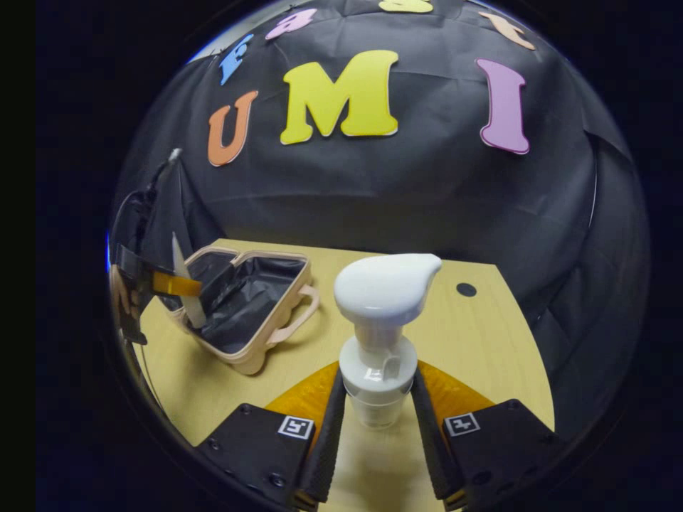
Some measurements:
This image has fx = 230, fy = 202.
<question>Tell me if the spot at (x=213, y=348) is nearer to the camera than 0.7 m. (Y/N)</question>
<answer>Y</answer>
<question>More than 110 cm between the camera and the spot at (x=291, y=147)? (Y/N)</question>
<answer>N</answer>
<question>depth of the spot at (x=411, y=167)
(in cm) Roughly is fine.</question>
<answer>57 cm</answer>
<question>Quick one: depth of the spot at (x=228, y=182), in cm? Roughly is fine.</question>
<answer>82 cm</answer>
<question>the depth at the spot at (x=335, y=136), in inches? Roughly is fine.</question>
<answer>23 in</answer>
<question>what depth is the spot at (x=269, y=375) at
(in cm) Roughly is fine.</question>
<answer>34 cm</answer>
